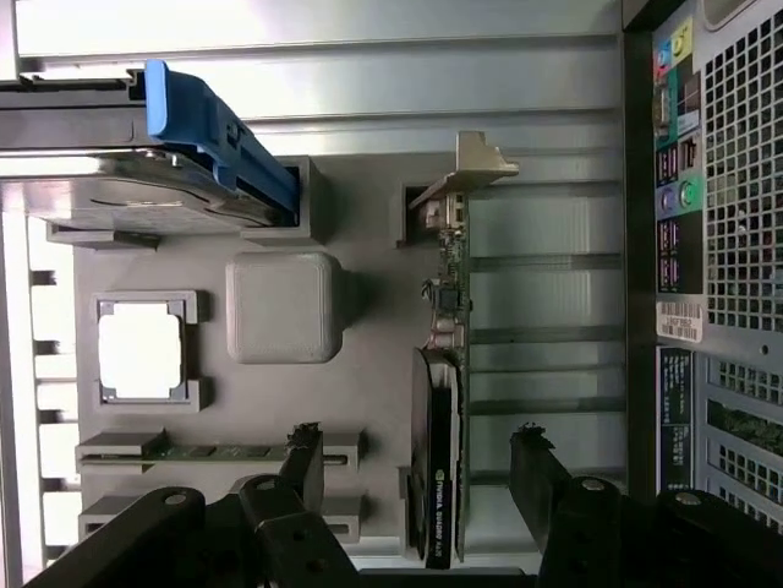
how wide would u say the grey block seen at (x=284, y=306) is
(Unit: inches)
About 1.2 in.
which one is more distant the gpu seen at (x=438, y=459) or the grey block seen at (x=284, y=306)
Farther: the gpu
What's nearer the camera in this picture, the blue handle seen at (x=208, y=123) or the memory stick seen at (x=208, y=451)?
Should be the blue handle.
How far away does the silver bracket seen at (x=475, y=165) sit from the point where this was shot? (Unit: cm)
I'd estimate 14.0 cm.
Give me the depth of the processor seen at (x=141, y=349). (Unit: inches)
Somewhere near 9.8 in.
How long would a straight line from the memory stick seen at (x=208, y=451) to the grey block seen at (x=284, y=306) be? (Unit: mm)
roughly 167 mm
